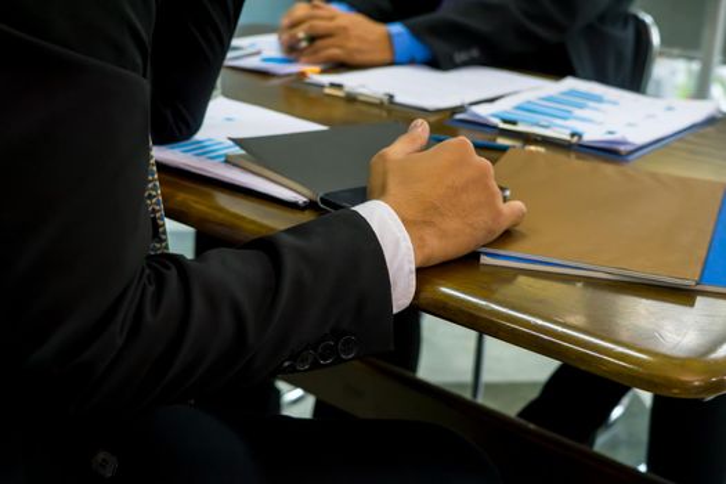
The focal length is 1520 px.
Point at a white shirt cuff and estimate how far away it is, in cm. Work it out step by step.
Location: (393, 250)
Edge pixels: (376, 201), (410, 303)
Apparent size = √((410 − 376)² + (303 − 201)²) = 108 px
Physical size ≈ 8.1 cm
Distance from the camera = focal length × physical size ÷ apparent size = 1520 × 8.1 ÷ 108 = 114.0 cm
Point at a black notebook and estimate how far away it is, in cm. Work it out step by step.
Location: (320, 161)
Edge pixels: (230, 162), (404, 132)
Apparent size = √((404 − 230)² + (162 − 132)²) = 177 px
Physical size ≈ 15.2 cm
Distance from the camera = focal length × physical size ÷ apparent size = 1520 × 15.2 ÷ 177 = 130.5 cm
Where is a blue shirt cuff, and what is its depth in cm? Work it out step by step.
Location: (407, 46)
Edge pixels: (386, 25), (425, 62)
Apparent size = √((425 − 386)² + (62 − 25)²) = 54 px
Physical size ≈ 6.5 cm
Distance from the camera = focal length × physical size ÷ apparent size = 1520 × 6.5 ÷ 54 = 183.0 cm
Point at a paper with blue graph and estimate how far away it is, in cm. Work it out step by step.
Location: (593, 116)
Edge pixels: (455, 116), (715, 116)
Apparent size = 715 − 455 = 260 px
Physical size ≈ 26.3 cm
Distance from the camera = focal length × physical size ÷ apparent size = 1520 × 26.3 ÷ 260 = 153.8 cm
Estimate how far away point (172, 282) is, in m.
1.083
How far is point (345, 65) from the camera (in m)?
1.809
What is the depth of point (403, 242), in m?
1.139
